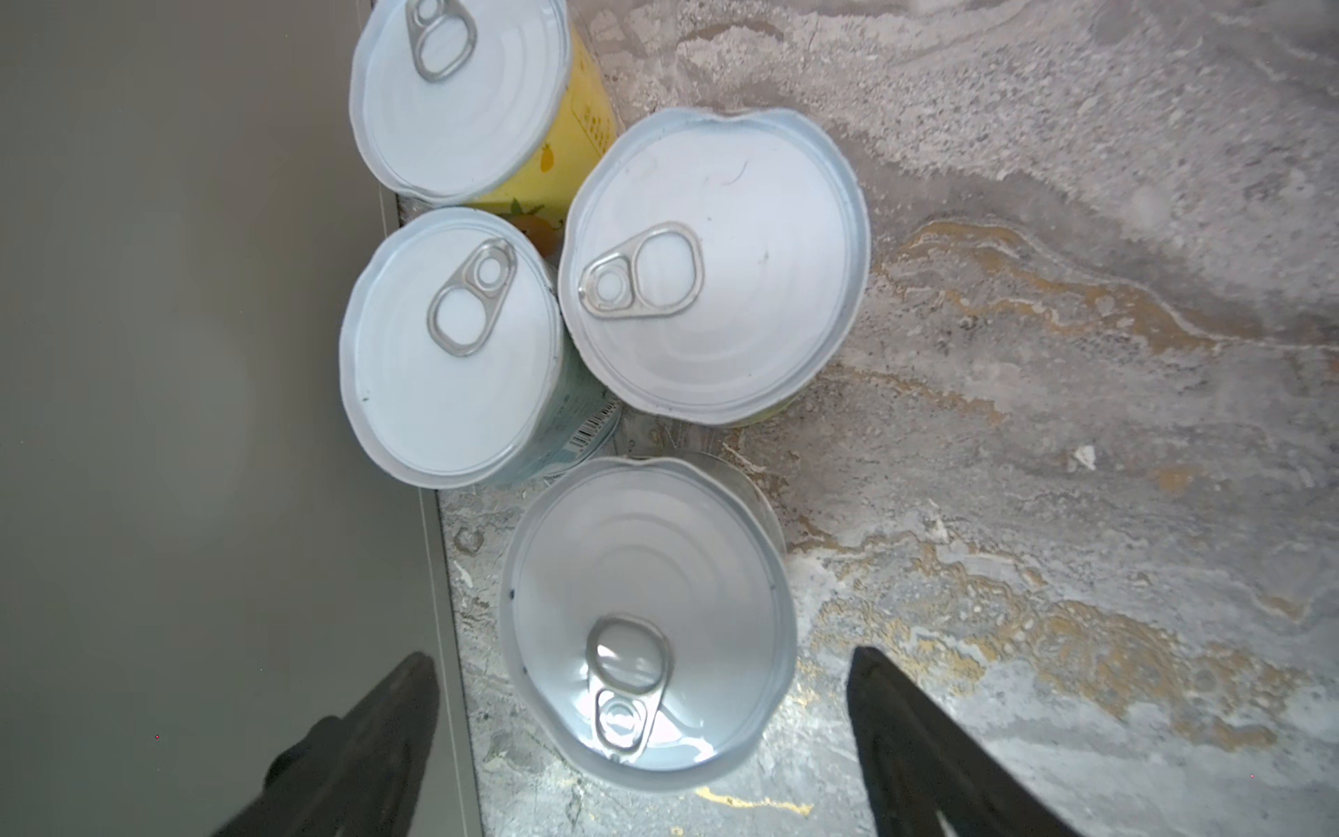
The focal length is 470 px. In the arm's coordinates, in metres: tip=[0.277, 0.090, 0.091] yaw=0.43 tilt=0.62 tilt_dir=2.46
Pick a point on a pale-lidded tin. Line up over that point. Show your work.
Pale-lidded tin: at (471, 393)
Going straight down, the gripper lands at: (655, 642)
Gap right in the picture ≈ -0.053 m
Gap up in the picture ≈ 0.058 m
Picture right, in the arm's axes = (cos(yaw), sin(yaw)) = (cos(0.43), sin(0.43)) = (0.909, 0.417)
Picture up, in the arm's axes = (-sin(yaw), cos(yaw)) = (-0.417, 0.909)
Move = gap right · picture right + gap up · picture up = -0.053 · (0.909, 0.417) + 0.058 · (-0.417, 0.909) = (-0.072, 0.031) m
Target = tip + move = (0.277, 0.090) + (-0.072, 0.031) = (0.205, 0.121) m
Distance to move = √((-0.072)² + 0.031²) = 0.078 m
Lined up to begin with (within 0.02 m)? 0.078 ≥ 0.02, so no
